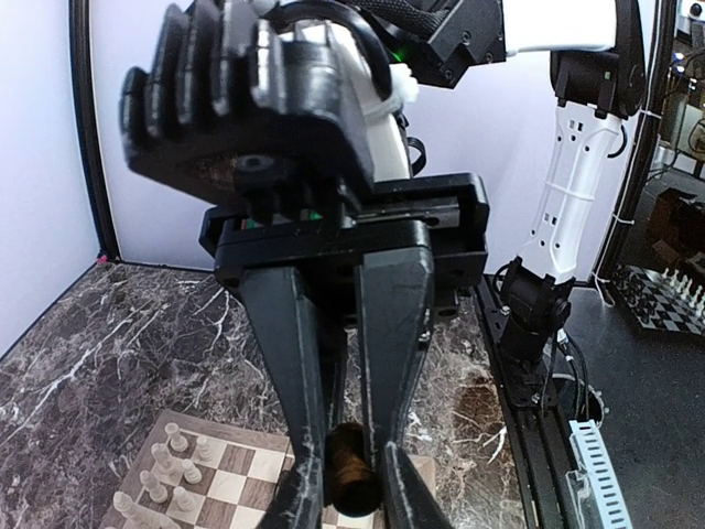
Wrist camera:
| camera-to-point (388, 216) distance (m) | 0.117 |
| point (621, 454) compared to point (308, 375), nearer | point (308, 375) |
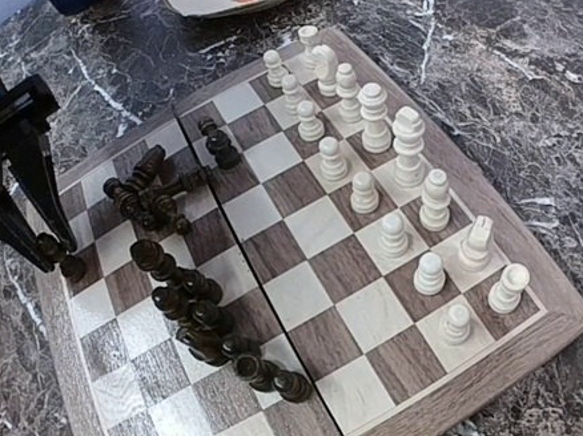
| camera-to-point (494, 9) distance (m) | 0.360 |
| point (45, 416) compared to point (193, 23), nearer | point (45, 416) |
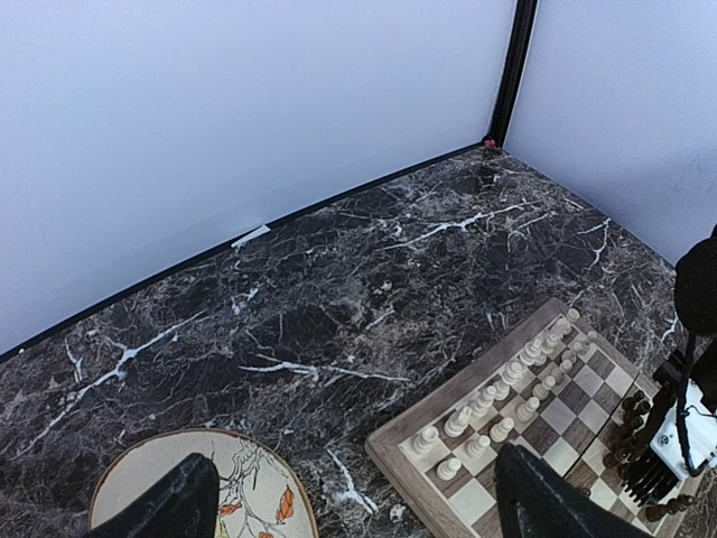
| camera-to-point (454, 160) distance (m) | 0.682 |
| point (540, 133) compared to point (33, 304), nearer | point (33, 304) |
